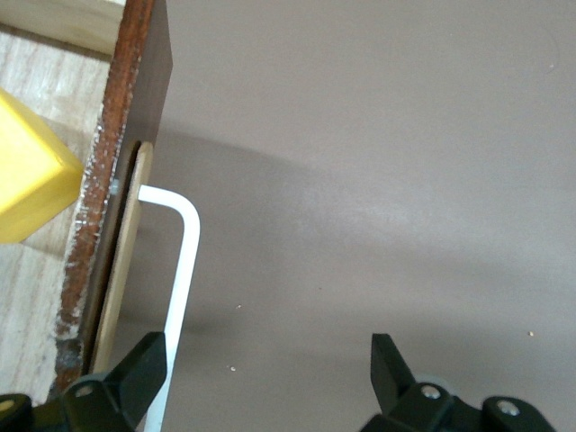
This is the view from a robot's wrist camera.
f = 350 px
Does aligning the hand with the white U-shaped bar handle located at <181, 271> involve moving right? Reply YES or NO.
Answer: NO
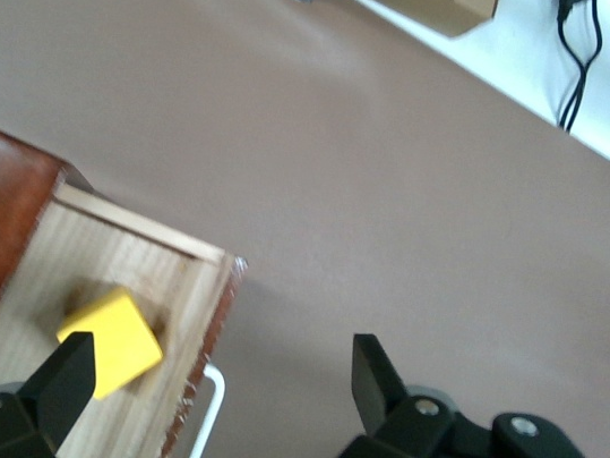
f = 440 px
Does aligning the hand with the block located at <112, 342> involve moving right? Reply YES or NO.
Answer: NO
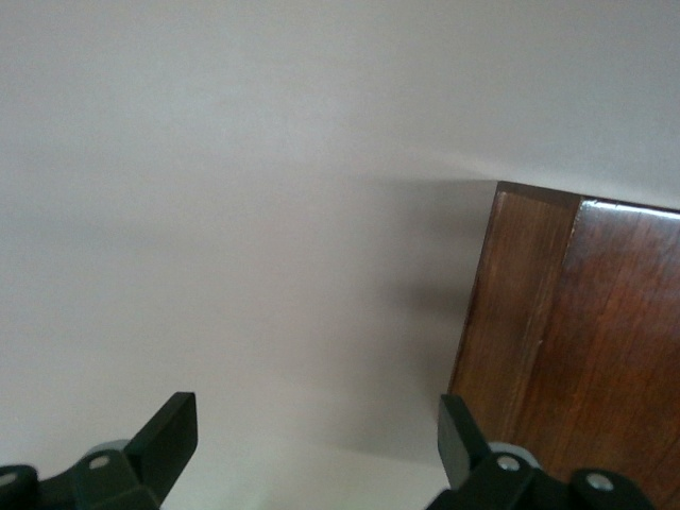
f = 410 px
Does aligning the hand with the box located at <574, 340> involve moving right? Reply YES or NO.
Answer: YES
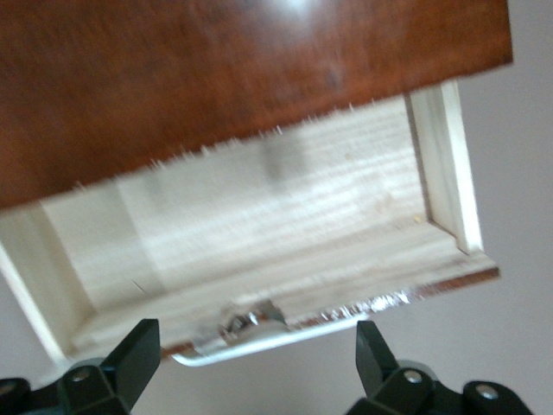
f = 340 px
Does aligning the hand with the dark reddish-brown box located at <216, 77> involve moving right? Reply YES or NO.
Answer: NO
